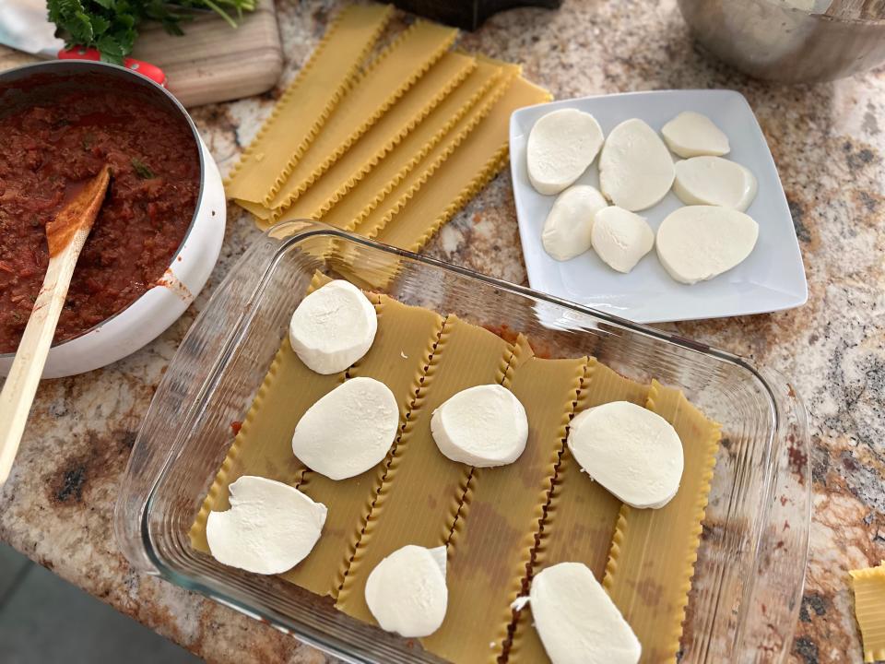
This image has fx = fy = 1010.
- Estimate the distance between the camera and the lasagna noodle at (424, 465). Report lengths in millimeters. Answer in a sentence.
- It's 611 mm away.
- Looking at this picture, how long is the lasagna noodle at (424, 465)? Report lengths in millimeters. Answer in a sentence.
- I'd say 189 mm.
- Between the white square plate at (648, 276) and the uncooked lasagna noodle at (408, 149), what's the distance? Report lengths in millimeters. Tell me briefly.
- Straight line: 192 mm.
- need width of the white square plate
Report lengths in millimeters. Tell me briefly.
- Probably around 160 mm.
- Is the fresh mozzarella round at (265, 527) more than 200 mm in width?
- No.
